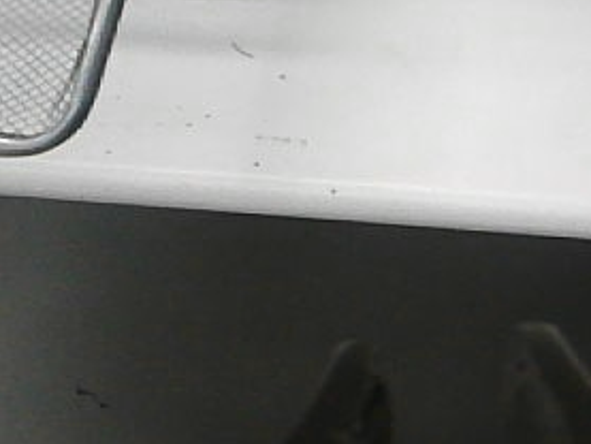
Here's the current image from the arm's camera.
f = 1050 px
- viewer distance to pixel (336, 30): 41.8 cm
- pixel (167, 278) vs pixel (325, 120) farther: pixel (167, 278)
- estimated depth of pixel (5, 374): 121.6 cm
- pixel (9, 287) depth from viewpoint: 124.3 cm
- depth margin pixel (248, 250) over pixel (105, 18): 89.2 cm
- pixel (336, 30) to pixel (248, 250) straight line: 77.6 cm
